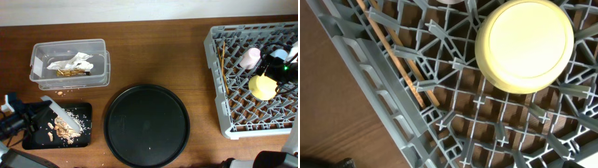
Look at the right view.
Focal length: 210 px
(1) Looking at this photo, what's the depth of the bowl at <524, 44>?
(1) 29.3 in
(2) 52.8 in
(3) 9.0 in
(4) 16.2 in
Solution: (3) 9.0 in
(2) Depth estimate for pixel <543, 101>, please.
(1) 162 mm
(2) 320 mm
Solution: (2) 320 mm
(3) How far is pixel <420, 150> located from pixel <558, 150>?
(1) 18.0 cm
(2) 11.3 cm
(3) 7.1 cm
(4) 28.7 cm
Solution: (1) 18.0 cm
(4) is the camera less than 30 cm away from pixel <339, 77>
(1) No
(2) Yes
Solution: (1) No
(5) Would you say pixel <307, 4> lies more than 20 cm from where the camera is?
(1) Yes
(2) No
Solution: (1) Yes
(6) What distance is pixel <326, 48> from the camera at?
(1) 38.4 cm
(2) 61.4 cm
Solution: (1) 38.4 cm
